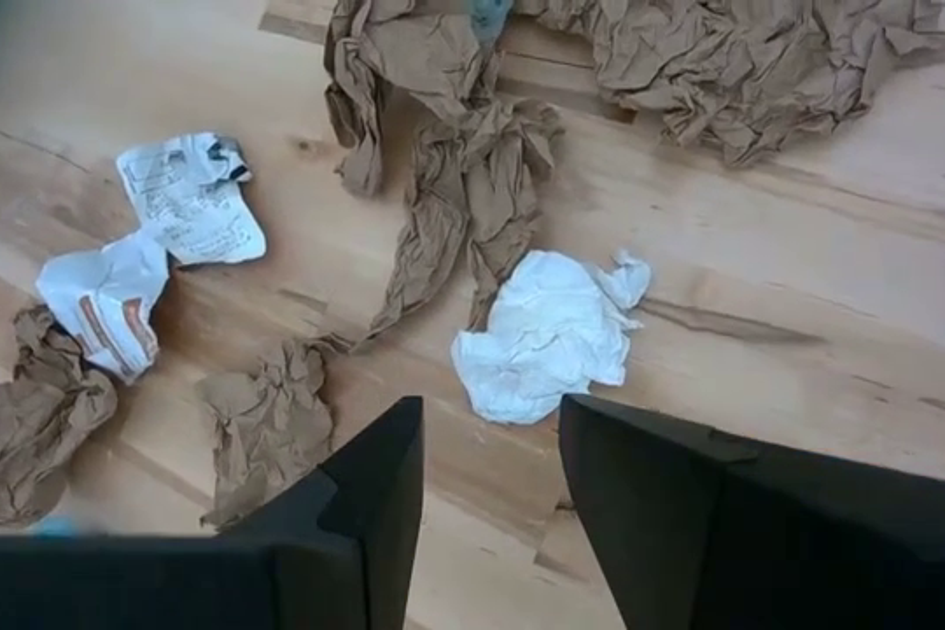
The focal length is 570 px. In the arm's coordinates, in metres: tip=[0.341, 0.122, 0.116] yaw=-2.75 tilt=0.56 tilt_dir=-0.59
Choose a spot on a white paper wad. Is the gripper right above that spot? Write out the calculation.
White paper wad: pixel (98, 286)
Where the gripper would land: (567, 393)
Offset right in the image ≈ -0.226 m
Offset up in the image ≈ 0.051 m
Image right, in the arm's axes = (cos(yaw), sin(yaw)) = (cos(-2.75), sin(-2.75)) = (-0.924, -0.382)
Image up, in the arm's axes = (-sin(yaw), cos(yaw)) = (0.382, -0.924)
Move = offset right * image right + offset up * image up = -0.226 * (-0.924, -0.382) + 0.051 * (0.382, -0.924) = (0.228, 0.039) m
Goal = tip + move = (0.341, 0.122) + (0.228, 0.039) = (0.569, 0.161) m
Distance to move = sqrt(0.228^2 + 0.039^2) = 0.231 m
Lined up (within 0.02 m)? 0.231 >= 0.02, so no
